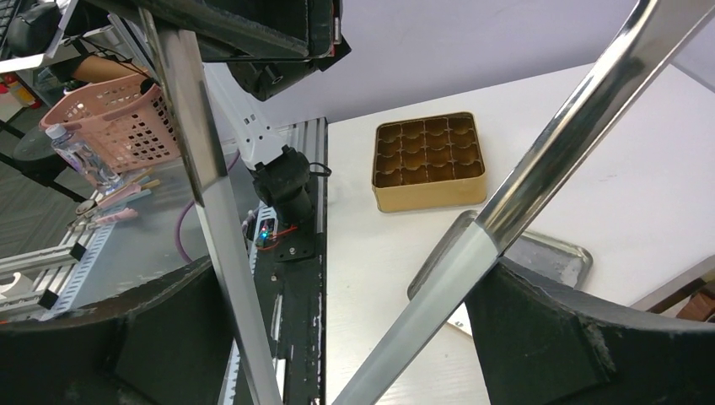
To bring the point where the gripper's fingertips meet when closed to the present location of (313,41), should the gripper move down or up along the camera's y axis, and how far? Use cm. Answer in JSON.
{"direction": "up", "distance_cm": 7.7}

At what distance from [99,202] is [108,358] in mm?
924

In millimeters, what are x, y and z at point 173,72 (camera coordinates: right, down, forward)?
(-47, -34, 92)

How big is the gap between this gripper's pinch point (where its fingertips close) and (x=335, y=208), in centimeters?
50.6

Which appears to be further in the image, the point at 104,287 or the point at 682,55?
the point at 682,55

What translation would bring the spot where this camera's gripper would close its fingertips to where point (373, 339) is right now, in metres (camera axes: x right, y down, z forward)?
(0.024, 0.159, 0.322)

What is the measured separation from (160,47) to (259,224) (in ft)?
1.961

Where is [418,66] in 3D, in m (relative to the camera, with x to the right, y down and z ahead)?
(0.138, -0.301, 0.797)

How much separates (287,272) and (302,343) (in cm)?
12.2

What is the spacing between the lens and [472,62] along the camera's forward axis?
797mm

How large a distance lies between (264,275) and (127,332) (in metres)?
0.527

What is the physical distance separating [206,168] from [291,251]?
0.506 meters

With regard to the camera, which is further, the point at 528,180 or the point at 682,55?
the point at 682,55

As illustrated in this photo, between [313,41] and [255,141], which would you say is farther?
[255,141]

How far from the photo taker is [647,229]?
1.590 ft

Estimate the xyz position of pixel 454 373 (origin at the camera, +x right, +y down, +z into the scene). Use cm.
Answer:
(11.5, 19.6, 42.0)

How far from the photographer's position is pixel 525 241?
51.6 cm

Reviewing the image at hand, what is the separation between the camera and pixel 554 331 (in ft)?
0.253

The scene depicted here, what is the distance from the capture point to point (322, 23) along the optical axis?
0.445 feet

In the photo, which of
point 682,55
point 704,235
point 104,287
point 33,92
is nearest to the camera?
point 704,235

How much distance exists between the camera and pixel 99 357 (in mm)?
63

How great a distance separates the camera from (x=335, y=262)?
0.572 m

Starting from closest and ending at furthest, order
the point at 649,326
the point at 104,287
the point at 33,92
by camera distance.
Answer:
the point at 649,326 → the point at 104,287 → the point at 33,92

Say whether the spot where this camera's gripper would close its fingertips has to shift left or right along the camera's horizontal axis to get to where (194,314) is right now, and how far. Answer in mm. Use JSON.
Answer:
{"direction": "left", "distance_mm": 42}

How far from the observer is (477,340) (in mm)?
127

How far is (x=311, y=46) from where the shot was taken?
13.6cm

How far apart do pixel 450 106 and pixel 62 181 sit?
200.8 centimetres
